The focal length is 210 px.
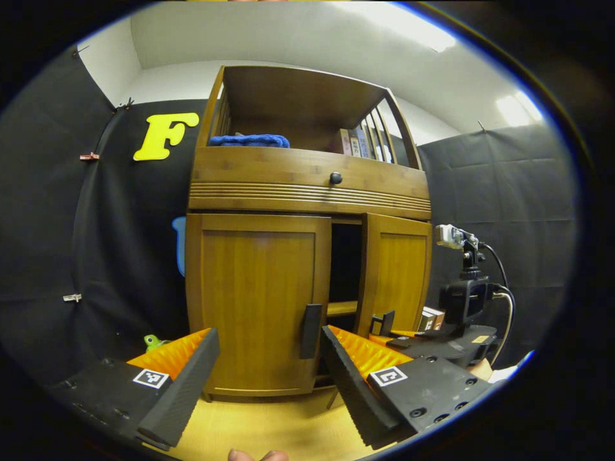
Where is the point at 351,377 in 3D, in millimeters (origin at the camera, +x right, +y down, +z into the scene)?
(27, 81, 75)

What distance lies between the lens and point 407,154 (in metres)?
0.540

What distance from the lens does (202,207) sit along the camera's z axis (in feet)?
1.122

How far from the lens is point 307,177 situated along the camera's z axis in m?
0.401

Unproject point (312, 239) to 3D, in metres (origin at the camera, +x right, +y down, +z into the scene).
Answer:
(0.011, 0.019, 0.401)

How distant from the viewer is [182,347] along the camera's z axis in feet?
0.301

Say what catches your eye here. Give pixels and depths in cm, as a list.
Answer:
- cabinet (307, 182): 40.0 cm
- blue cloth (250, 140): 42.5 cm

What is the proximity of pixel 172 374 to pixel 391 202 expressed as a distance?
0.482 meters

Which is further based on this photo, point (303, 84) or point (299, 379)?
point (303, 84)

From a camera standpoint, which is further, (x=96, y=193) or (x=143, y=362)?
(x=96, y=193)

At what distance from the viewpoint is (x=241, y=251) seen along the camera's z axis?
1.195ft

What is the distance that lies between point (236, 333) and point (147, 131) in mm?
1039

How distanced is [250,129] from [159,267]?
2.593 ft

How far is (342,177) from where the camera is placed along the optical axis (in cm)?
42.0

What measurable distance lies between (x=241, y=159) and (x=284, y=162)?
8.7 cm

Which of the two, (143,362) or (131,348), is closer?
(143,362)

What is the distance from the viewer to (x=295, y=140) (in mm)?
831

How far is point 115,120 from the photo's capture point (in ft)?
1.814
